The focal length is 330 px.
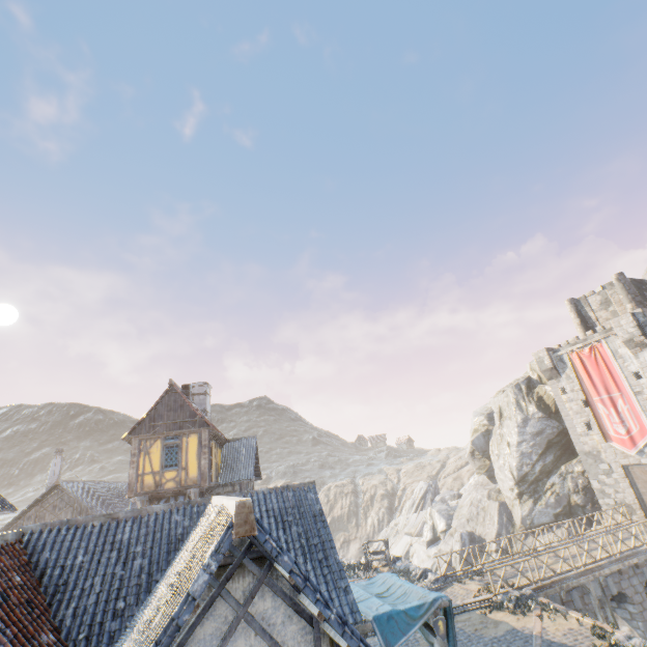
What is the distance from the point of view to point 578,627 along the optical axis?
1270 centimetres

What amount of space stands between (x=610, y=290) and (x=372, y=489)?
188 ft

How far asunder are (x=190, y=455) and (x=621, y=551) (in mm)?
25197

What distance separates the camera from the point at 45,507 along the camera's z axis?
79.6ft

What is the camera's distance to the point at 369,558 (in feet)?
76.2

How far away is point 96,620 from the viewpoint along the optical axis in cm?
693

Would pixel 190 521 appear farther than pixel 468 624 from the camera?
No

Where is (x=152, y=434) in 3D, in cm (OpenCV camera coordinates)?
(-974, 641, 1887)

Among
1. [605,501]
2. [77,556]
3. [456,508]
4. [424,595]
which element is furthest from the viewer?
[456,508]

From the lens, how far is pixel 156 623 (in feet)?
11.0

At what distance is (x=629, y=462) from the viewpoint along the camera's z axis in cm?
2610

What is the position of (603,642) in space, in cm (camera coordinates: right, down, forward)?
(981, 1118, 1158)

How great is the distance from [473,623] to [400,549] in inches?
1522

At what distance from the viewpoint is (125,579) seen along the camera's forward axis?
7688 mm

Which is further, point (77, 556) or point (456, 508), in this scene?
point (456, 508)

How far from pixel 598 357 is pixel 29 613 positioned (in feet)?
119

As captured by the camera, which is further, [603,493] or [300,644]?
[603,493]

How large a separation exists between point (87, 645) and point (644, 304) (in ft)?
136

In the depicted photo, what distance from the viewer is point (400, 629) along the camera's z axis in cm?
860

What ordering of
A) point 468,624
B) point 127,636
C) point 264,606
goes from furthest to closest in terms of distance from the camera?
point 468,624
point 127,636
point 264,606

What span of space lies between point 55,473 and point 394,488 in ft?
199

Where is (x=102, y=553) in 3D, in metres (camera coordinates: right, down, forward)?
(-5.46, 5.68, 8.12)

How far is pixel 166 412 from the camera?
64.1 feet
